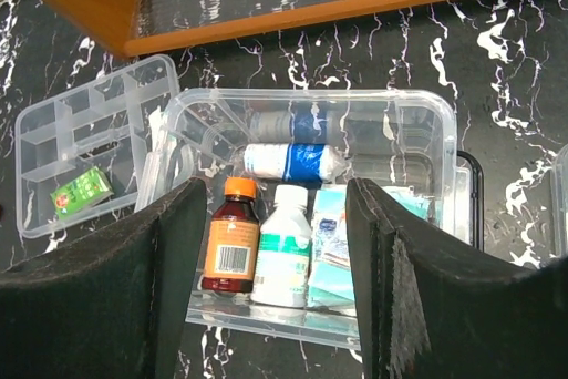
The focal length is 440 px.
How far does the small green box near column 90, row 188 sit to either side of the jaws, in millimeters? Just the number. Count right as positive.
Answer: -205
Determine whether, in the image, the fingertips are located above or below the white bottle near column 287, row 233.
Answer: above
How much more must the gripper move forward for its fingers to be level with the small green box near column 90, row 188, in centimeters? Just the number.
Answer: 16.5
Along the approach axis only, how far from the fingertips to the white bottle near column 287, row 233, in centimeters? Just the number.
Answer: 8.7
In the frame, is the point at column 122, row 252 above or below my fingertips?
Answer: below
